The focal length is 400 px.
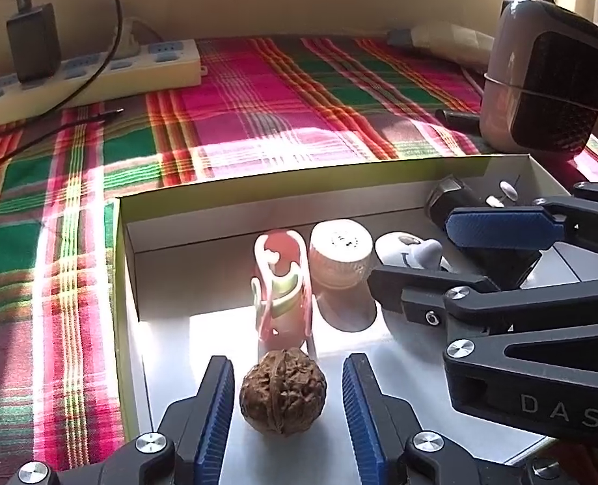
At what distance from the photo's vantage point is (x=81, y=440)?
117 millimetres

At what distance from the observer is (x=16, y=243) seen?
0.180 m

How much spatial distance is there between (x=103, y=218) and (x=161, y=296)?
68 millimetres

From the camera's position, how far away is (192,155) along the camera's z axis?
24.5cm

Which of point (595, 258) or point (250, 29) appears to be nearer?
point (595, 258)

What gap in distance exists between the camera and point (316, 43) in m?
0.452

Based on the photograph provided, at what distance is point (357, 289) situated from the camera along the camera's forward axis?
178 millimetres

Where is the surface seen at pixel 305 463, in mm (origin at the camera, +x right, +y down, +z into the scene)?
(3, 75, 121)

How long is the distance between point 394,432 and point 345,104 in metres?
0.292

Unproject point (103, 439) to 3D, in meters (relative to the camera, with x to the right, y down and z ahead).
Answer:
(-0.070, 0.070, 0.119)

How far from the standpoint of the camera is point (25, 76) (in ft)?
0.914

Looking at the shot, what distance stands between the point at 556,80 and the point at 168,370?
1.035 feet

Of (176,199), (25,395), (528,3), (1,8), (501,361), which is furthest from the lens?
(1,8)

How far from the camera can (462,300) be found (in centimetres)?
11.0

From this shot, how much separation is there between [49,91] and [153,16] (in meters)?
0.177

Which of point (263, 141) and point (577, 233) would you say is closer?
point (577, 233)

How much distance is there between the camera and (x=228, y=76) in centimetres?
35.3

